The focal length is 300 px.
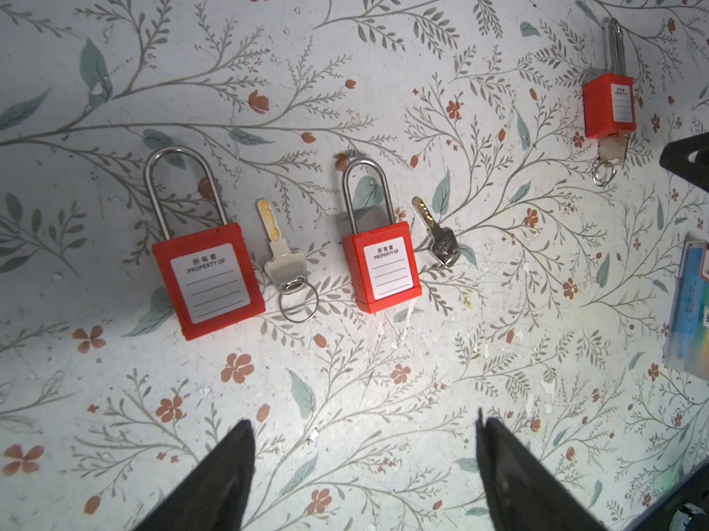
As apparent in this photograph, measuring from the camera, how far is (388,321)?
202 millimetres

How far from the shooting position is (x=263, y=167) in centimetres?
17.3

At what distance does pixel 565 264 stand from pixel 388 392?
19.3 cm

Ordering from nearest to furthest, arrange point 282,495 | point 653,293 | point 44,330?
point 44,330 → point 282,495 → point 653,293

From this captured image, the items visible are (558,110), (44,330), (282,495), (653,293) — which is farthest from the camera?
(653,293)

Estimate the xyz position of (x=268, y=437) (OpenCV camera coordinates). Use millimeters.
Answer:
(-50, 94, 176)

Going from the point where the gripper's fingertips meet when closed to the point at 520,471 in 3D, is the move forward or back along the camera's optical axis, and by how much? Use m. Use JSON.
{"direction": "back", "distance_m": 0.026}

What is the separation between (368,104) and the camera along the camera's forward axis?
194mm

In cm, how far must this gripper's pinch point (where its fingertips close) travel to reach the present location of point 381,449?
12.6

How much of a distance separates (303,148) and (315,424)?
0.16 meters

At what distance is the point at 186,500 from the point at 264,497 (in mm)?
137

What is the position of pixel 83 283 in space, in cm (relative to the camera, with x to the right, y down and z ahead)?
(-12.8, 0.8, 14.7)

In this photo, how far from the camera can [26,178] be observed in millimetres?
139

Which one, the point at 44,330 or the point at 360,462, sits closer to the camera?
the point at 44,330

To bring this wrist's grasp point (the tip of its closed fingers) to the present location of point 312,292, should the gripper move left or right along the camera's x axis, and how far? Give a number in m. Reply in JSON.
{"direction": "left", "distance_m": 0.029}

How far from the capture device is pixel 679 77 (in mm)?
317

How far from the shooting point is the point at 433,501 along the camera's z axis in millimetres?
216

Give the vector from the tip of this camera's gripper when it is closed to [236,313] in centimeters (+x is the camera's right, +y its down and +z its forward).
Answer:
(-6.1, -2.9, 5.7)

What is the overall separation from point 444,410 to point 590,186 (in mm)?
235

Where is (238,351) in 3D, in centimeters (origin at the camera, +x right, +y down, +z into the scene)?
(-6.5, 4.5, 17.0)

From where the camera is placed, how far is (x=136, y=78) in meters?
0.15

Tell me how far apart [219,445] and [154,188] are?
4.68 inches

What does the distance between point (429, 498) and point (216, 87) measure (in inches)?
11.21

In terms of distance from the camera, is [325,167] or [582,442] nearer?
[325,167]

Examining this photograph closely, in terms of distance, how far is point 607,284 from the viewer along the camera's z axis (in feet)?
0.92

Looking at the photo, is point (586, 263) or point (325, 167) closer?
point (325, 167)

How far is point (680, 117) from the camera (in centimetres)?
31.9
